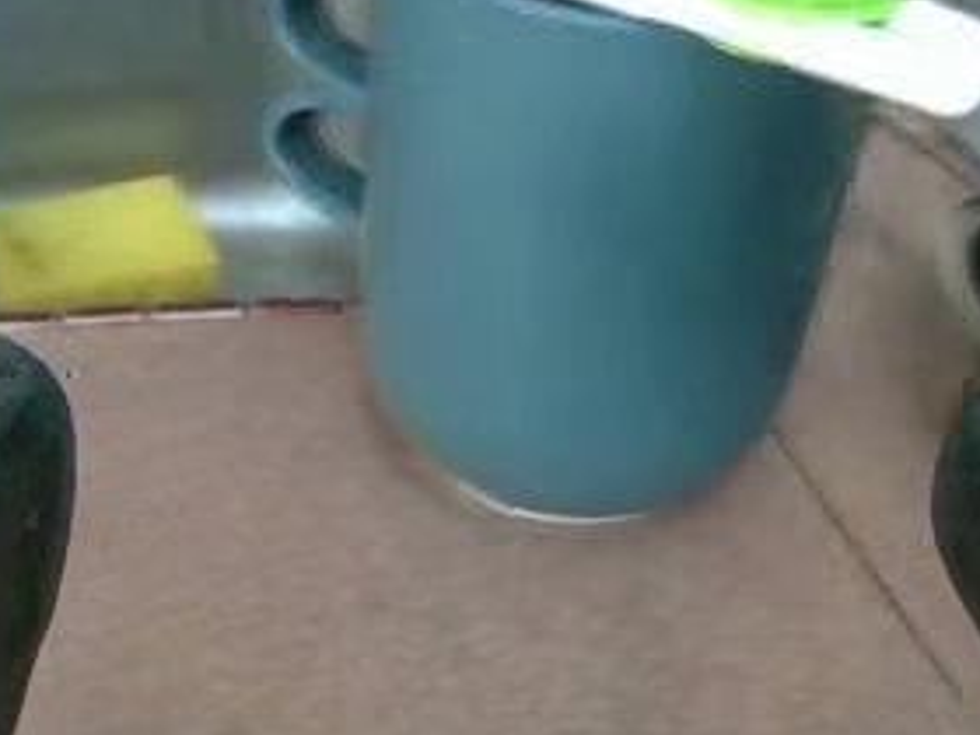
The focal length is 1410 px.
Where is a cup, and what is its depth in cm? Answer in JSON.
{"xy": [593, 197], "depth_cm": 20.8}
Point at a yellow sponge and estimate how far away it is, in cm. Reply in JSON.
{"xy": [103, 250], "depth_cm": 58.3}
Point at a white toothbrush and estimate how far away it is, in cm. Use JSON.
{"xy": [936, 75], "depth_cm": 16.7}
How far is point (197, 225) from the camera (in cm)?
62.2
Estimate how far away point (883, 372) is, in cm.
29.9
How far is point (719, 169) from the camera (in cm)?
20.6
